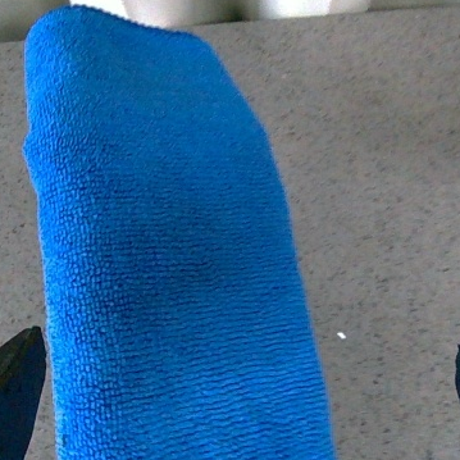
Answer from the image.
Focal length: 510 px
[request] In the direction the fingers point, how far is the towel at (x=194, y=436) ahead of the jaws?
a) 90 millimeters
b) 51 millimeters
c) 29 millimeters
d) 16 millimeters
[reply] c)
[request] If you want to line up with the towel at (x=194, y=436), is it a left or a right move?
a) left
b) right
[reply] a)
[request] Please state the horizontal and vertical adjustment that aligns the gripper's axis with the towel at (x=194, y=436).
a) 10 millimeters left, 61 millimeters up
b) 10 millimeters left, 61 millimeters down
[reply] b)
